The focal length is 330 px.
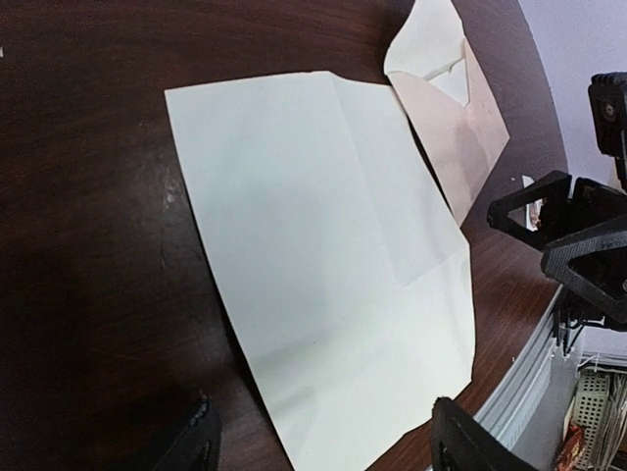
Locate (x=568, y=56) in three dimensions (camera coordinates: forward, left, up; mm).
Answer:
(462, -498, 381)

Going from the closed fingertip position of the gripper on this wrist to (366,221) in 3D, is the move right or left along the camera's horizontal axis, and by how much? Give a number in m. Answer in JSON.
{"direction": "right", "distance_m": 0.021}

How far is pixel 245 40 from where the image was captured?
0.122m

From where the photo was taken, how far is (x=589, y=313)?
39.7cm

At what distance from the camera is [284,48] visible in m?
0.134

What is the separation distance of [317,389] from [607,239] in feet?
0.552

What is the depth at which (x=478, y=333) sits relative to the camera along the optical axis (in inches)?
9.24

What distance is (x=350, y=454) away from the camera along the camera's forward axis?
0.493 ft

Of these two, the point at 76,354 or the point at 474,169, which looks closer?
the point at 76,354

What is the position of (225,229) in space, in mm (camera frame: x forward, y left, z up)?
(117, 35, 6)

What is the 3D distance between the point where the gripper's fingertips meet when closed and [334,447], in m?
0.070

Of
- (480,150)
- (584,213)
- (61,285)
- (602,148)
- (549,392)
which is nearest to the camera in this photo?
(61,285)

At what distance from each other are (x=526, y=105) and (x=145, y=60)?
0.439 m

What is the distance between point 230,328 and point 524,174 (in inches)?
13.65

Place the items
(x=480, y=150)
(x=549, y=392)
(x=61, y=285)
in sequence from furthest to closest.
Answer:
(x=549, y=392), (x=480, y=150), (x=61, y=285)

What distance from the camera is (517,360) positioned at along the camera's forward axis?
0.970ft

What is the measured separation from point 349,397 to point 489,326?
160 millimetres

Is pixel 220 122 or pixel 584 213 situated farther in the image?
pixel 584 213

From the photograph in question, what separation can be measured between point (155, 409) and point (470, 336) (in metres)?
0.206

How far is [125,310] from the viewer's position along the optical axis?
9.5cm

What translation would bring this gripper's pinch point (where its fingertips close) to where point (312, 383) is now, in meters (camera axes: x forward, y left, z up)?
(0.043, 0.006, -0.008)

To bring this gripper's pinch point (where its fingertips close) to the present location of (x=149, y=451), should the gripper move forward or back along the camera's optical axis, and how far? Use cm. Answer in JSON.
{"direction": "back", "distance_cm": 3.4}

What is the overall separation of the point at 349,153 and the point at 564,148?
1.934ft

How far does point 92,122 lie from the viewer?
0.088 metres

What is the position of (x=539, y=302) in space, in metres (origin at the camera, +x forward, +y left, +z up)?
(0.341, -0.266, -0.070)

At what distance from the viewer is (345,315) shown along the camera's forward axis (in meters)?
0.149

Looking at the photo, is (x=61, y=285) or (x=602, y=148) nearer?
(x=61, y=285)
